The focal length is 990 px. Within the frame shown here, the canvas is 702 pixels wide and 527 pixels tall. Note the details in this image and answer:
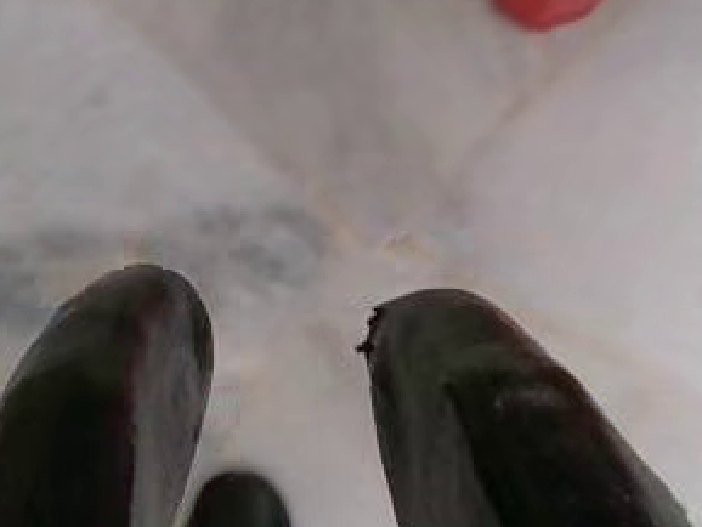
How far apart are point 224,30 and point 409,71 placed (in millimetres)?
130

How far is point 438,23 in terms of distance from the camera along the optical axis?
67.6 centimetres

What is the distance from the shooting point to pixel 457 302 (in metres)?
0.099

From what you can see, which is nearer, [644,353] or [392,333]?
[392,333]

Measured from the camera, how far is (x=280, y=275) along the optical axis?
0.663 m

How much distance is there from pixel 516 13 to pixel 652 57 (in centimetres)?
9.5

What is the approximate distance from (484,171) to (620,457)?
0.608 m

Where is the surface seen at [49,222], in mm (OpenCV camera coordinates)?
(-209, -28, 662)

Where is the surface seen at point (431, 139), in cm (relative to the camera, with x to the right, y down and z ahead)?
(5.2, -8.3, 67.0)

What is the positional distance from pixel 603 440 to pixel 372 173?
0.602 m

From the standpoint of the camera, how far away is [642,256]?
671mm

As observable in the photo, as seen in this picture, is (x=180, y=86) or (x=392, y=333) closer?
(x=392, y=333)

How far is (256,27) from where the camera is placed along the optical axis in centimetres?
67.3

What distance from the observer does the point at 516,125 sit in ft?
2.205

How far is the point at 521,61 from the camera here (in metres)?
0.674

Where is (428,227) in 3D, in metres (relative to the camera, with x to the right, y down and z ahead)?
(0.051, -0.024, 0.667)

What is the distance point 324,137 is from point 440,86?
0.281 ft

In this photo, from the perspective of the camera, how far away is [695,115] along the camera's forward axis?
0.676m

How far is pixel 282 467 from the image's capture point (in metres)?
0.655

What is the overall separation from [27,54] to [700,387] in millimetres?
509
